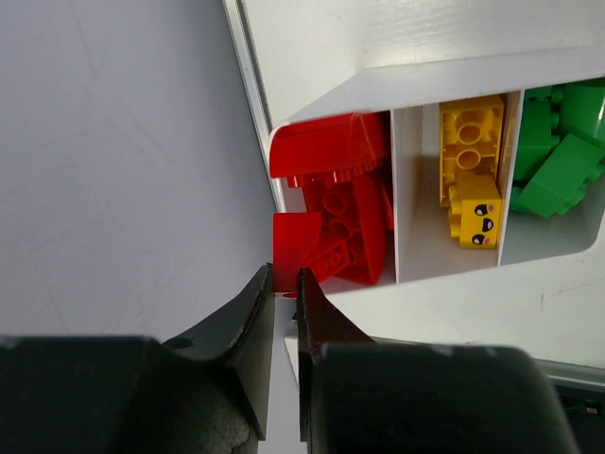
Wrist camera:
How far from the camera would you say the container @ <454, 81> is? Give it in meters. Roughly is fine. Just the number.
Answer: 0.17
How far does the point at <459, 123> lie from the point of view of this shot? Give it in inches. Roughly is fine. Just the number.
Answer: 8
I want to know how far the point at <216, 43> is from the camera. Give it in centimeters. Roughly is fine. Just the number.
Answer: 29
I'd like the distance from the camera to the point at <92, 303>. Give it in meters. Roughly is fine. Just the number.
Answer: 0.21
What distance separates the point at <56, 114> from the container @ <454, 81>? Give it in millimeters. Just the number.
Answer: 202
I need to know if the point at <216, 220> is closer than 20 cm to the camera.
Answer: No
